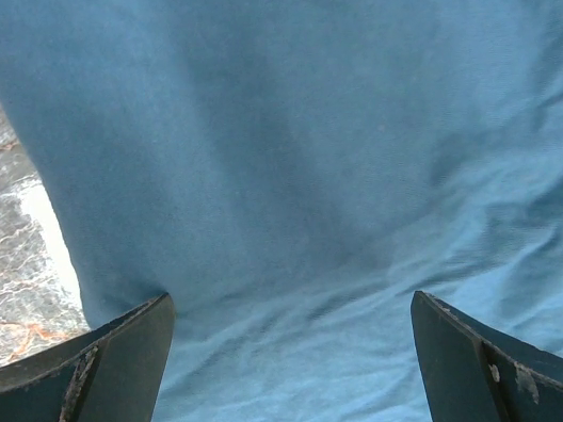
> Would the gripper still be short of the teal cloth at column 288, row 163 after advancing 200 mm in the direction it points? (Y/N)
N
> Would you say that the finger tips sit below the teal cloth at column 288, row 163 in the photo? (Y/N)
Y
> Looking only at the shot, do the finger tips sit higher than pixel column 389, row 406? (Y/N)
Y
